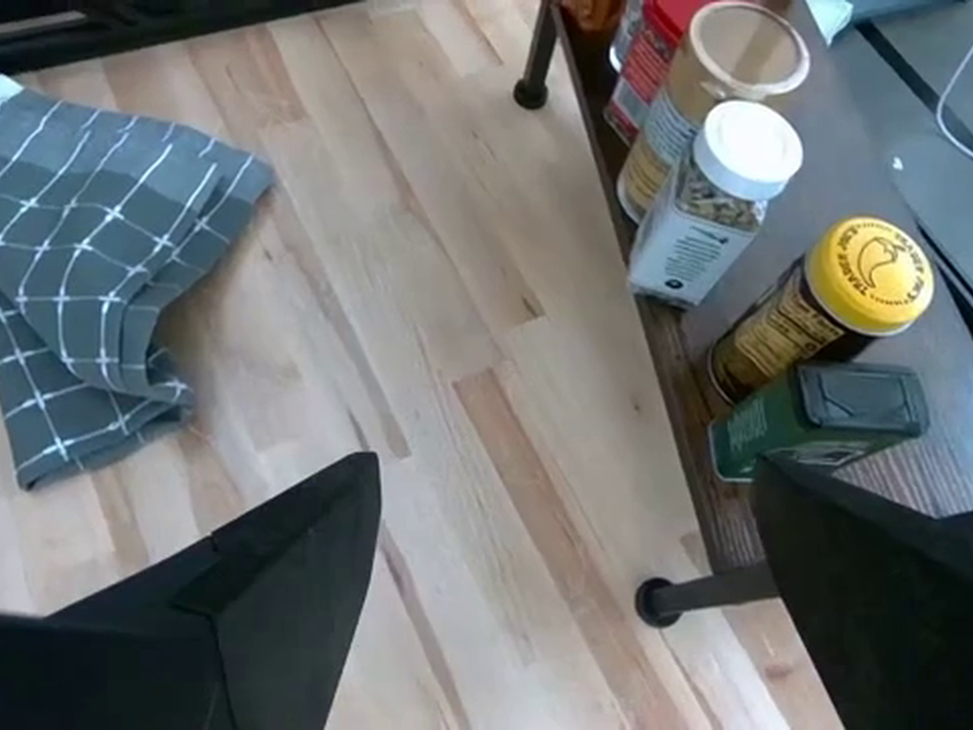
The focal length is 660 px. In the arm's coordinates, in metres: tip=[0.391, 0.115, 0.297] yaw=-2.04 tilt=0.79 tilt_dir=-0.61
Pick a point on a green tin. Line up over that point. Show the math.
Green tin: pixel (821, 414)
Going straight down, the gripper lands at: (456, 608)
Gap right in the picture ≈ 0.130 m
Gap up in the picture ≈ 0.062 m
Picture right, in the arm's axes = (cos(yaw), sin(yaw)) = (cos(-2.04), sin(-2.04)) = (-0.452, -0.892)
Picture up, in the arm's axes = (-sin(yaw), cos(yaw)) = (0.892, -0.452)
Move = gap right * picture right + gap up * picture up = 0.130 * (-0.452, -0.892) + 0.062 * (0.892, -0.452) = (-0.003, -0.144) m
Goal = tip + move = (0.391, 0.115) + (-0.003, -0.144) = (0.388, -0.029) m
Distance to move = sqrt((-0.003)^2 + (-0.144)^2) = 0.144 m
Lined up before moving (within 0.02 m)? 0.144 >= 0.02, so no
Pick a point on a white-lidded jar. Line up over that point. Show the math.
White-lidded jar: pixel (720, 183)
Going straight down, the gripper lands at: (456, 608)
Gap right in the picture ≈ 0.093 m
Gap up in the picture ≈ 0.158 m
Picture right, in the arm's axes = (cos(yaw), sin(yaw)) = (cos(-2.04), sin(-2.04)) = (-0.452, -0.892)
Picture up, in the arm's axes = (-sin(yaw), cos(yaw)) = (0.892, -0.452)
Move = gap right * picture right + gap up * picture up = 0.093 * (-0.452, -0.892) + 0.158 * (0.892, -0.452) = (0.099, -0.154) m
Goal = tip + move = (0.391, 0.115) + (0.099, -0.154) = (0.490, -0.039) m
Distance to move = sqrt(0.099^2 + (-0.154)^2) = 0.183 m
Lined up before moving (within 0.02 m)? 0.183 >= 0.02, so no
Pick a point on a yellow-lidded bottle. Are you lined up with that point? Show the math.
Yellow-lidded bottle: pixel (821, 305)
Going straight down, the gripper lands at: (456, 608)
Gap right in the picture ≈ 0.130 m
Gap up in the picture ≈ 0.103 m
Picture right, in the arm's axes = (cos(yaw), sin(yaw)) = (cos(-2.04), sin(-2.04)) = (-0.452, -0.892)
Picture up, in the arm's axes = (-sin(yaw), cos(yaw)) = (0.892, -0.452)
Move = gap right * picture right + gap up * picture up = 0.130 * (-0.452, -0.892) + 0.103 * (0.892, -0.452) = (0.033, -0.163) m
Goal = tip + move = (0.391, 0.115) + (0.033, -0.163) = (0.424, -0.048) m
Distance to move = sqrt(0.033^2 + (-0.163)^2) = 0.166 m
Lined up (within 0.02 m)? 0.166 >= 0.02, so no
